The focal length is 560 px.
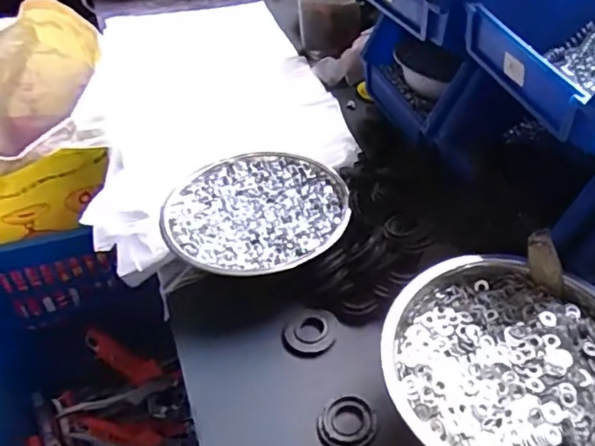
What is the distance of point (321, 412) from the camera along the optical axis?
1.480 feet

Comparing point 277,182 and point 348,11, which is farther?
point 348,11

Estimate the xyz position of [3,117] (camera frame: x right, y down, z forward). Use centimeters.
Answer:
(-48.6, -18.4, 107.3)

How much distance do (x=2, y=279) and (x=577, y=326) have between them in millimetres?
820

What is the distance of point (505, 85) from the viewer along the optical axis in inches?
18.00

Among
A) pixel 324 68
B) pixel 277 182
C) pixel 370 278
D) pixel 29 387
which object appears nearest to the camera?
pixel 370 278

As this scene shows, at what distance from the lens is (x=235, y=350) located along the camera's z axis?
1.664 ft

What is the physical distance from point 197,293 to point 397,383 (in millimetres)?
228

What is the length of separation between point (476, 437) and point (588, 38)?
1.329 feet

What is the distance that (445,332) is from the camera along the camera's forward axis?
0.417 metres

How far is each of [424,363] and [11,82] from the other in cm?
86.6

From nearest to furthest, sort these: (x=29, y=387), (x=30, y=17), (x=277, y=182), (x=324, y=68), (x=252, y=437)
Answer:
(x=252, y=437) → (x=277, y=182) → (x=324, y=68) → (x=30, y=17) → (x=29, y=387)

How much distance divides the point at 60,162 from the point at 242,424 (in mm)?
498

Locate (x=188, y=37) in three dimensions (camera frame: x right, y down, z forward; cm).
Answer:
(-17.8, -31.8, 100.1)

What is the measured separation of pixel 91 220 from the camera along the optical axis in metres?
0.603

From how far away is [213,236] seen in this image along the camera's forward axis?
1.779ft

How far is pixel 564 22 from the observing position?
542mm

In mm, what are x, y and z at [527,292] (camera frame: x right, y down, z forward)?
(185, 57, 432)

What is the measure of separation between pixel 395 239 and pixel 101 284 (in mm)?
634

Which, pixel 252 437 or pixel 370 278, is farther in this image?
pixel 370 278

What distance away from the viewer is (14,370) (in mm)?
1025

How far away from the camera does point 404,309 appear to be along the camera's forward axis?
42.4cm

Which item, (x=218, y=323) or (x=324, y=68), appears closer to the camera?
(x=218, y=323)
